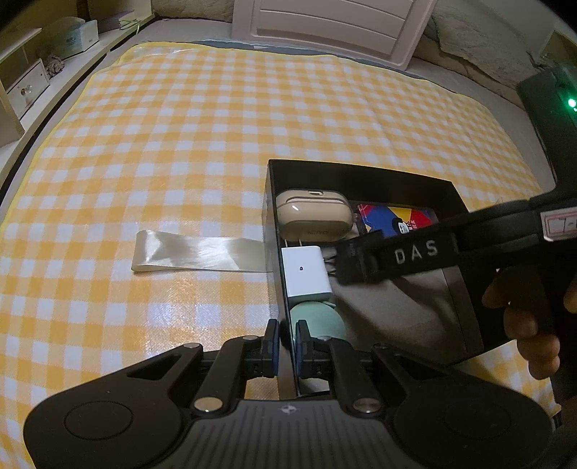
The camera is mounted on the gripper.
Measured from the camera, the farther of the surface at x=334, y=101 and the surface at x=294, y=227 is the surface at x=334, y=101.
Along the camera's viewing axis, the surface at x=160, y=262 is 20.5 cm out.
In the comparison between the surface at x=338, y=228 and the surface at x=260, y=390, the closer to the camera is the surface at x=260, y=390.
